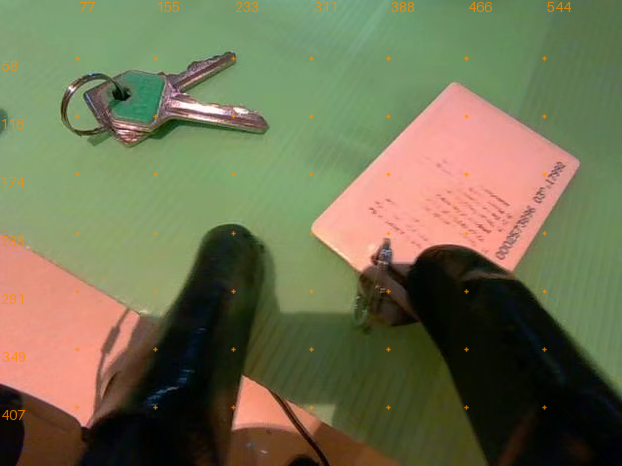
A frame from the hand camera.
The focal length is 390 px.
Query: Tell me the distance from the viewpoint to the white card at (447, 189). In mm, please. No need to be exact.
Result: 125 mm
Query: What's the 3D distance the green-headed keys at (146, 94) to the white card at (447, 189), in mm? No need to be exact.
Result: 102 mm
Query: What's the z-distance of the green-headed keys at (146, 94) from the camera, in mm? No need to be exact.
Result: 130 mm
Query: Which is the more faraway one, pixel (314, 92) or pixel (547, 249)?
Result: pixel (314, 92)
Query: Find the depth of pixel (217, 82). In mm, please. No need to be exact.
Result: 143 mm
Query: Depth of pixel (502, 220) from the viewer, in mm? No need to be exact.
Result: 122 mm
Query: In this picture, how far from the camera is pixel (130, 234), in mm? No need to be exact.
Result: 118 mm
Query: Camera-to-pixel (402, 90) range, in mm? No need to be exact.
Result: 146 mm
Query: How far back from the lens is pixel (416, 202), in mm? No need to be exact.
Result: 122 mm
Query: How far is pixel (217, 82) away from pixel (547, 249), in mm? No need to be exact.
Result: 124 mm
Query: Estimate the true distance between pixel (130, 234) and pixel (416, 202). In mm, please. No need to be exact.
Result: 87 mm
